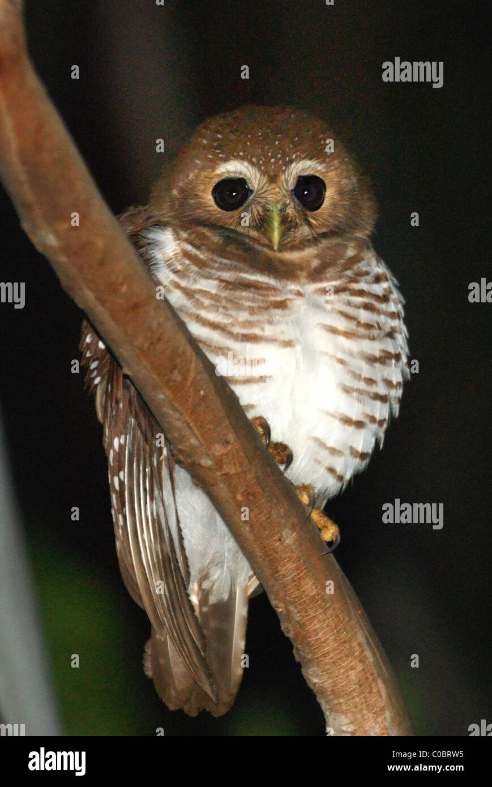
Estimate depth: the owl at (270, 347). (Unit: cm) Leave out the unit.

43.8

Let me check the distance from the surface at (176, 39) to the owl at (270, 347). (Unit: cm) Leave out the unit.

14.7

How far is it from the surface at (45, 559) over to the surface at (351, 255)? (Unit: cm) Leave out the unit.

19.1

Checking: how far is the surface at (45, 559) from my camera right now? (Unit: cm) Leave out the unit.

49.5

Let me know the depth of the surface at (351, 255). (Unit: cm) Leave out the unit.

47.3

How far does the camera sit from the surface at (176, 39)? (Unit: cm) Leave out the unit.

47.9

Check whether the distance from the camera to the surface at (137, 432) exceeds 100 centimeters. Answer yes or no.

No

